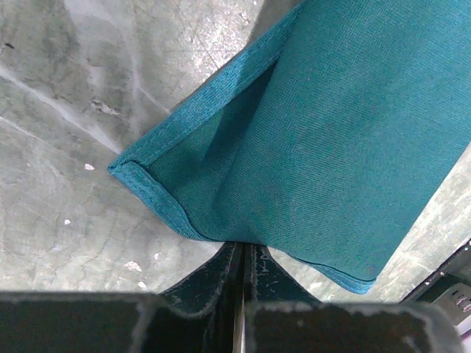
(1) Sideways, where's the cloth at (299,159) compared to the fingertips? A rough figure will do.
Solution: 2 cm right
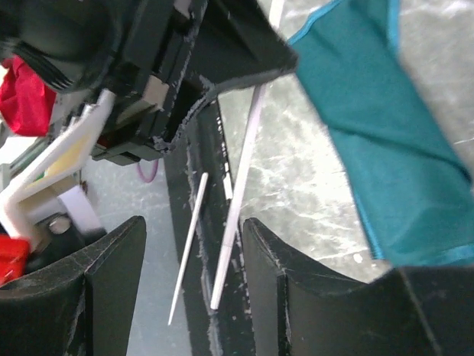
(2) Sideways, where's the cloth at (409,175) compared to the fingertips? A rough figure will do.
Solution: 17 cm right
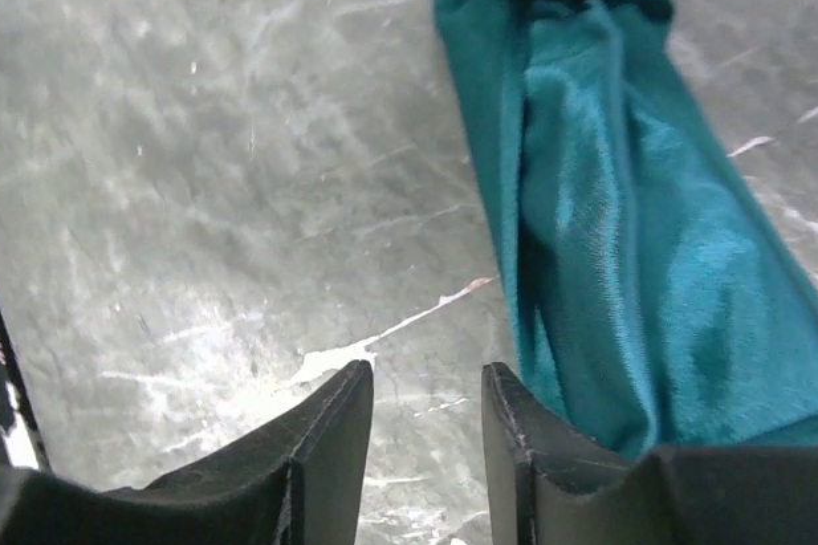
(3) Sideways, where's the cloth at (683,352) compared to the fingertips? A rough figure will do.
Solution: 8 cm right
